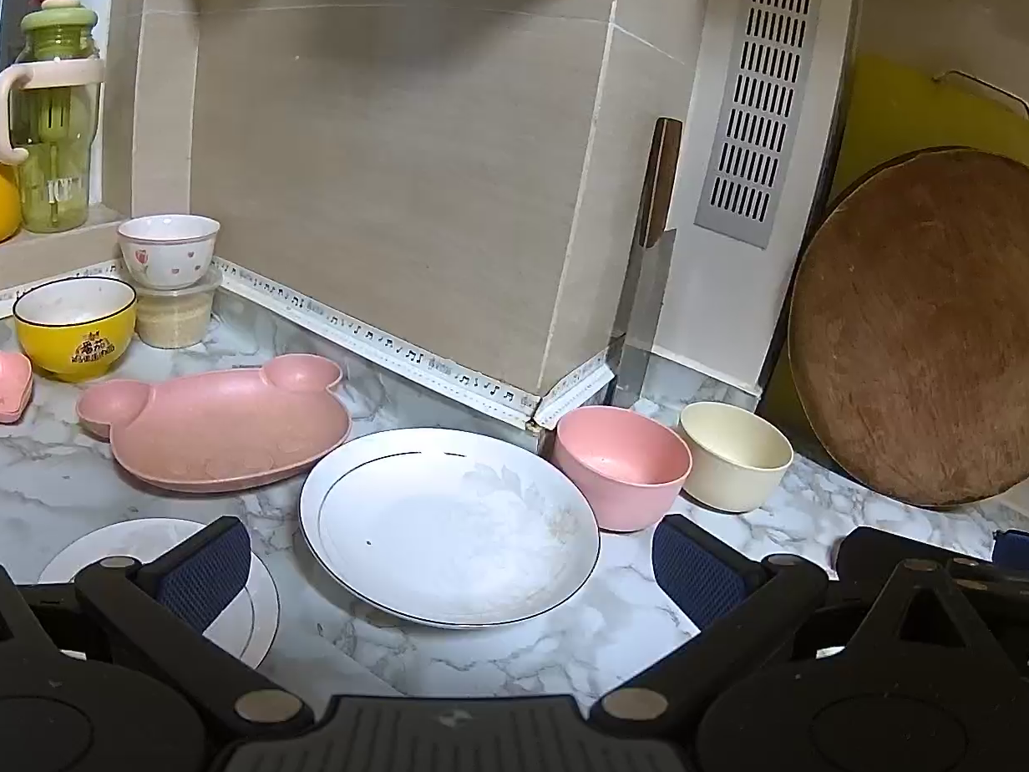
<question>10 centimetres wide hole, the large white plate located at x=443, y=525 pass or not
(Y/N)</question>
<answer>N</answer>
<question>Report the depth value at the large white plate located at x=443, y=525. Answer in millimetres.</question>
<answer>445 millimetres</answer>
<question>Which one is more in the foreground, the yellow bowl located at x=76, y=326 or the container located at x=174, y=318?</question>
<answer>The yellow bowl</answer>
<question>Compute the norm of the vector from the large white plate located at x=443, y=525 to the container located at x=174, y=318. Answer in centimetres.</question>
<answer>37.0 centimetres</answer>
